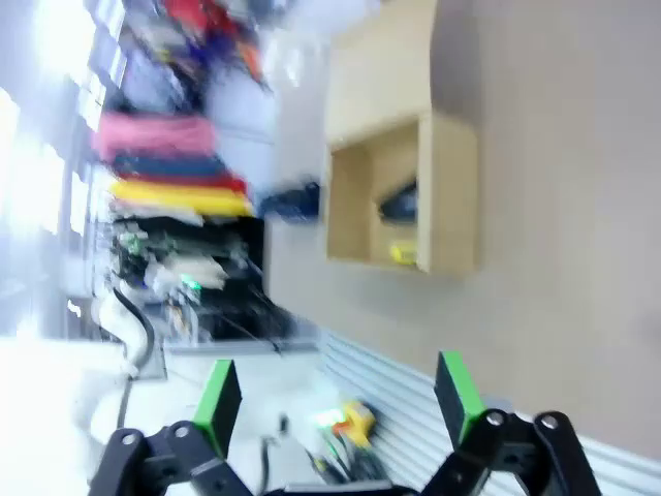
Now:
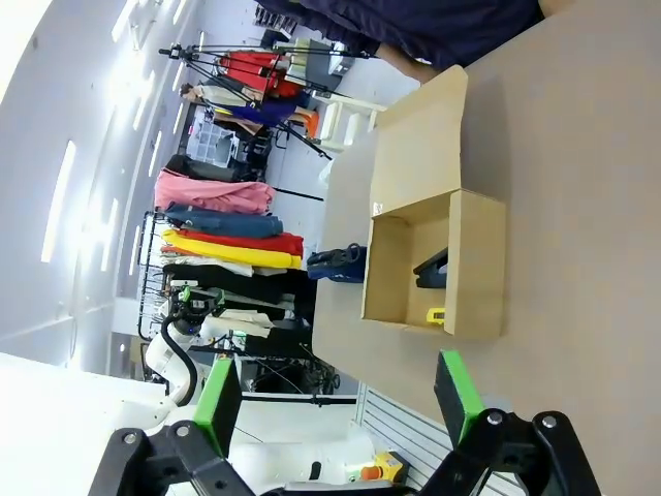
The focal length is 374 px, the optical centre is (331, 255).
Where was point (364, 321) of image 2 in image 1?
[326, 263]
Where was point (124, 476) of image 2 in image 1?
on the gripper
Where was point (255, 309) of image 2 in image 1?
[207, 259]
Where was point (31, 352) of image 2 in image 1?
out of view
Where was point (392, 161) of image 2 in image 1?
[350, 88]
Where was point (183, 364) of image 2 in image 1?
[139, 323]
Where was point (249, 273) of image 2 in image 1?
[200, 222]
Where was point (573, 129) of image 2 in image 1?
[556, 54]
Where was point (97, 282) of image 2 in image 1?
[49, 248]
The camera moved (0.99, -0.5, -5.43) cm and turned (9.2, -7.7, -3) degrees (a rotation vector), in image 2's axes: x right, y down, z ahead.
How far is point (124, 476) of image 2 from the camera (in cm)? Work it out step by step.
Match in image 1: it moves with the camera, so can't triangulate
Depth ≈ 7.5 cm
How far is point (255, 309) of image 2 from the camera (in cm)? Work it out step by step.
Match in image 1: (207, 259)
Lens distortion: small
Corrected for the turn = (207, 259) rotated by (-9.2, 7.7, 3) degrees = (258, 313)
Shift in y = 313 − 309 = 4 px, too small to triangulate
Depth ≈ 209.0 cm
